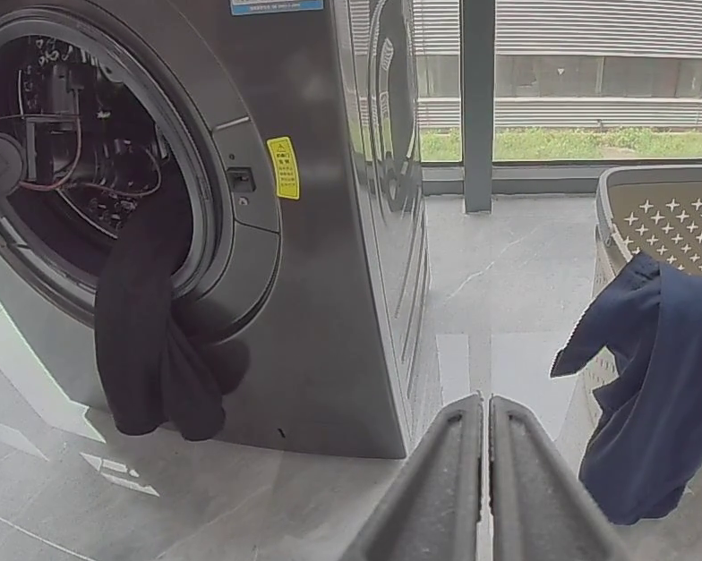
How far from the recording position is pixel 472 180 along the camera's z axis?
1.06 m

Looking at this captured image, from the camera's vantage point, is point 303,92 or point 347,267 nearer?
point 303,92

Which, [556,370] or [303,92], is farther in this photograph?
[556,370]

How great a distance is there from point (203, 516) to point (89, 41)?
62.2 centimetres

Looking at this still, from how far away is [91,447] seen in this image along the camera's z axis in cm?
78.0

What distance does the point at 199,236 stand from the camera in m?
0.46

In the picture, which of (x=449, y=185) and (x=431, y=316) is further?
(x=449, y=185)

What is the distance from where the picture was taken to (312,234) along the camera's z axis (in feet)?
1.36

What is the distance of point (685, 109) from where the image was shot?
0.95 meters

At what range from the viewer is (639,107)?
979 mm

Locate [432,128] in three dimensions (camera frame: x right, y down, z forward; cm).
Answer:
(19.1, -37.0, 109.2)

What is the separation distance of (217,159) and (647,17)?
103.1 cm

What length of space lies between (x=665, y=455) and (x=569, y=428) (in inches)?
9.59

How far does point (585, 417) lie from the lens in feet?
2.20

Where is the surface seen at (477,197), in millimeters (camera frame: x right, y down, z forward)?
(303, -196, 1091)

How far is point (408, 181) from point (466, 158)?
475 mm

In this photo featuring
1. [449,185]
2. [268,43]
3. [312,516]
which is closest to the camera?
[268,43]

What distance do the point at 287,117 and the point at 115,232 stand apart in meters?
0.38

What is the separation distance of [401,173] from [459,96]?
571 mm

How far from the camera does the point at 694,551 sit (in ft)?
1.57

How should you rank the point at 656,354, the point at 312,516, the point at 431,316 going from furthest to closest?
the point at 431,316, the point at 312,516, the point at 656,354

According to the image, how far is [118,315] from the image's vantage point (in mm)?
508

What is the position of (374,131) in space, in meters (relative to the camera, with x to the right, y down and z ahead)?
(0.019, -0.134, 0.412)
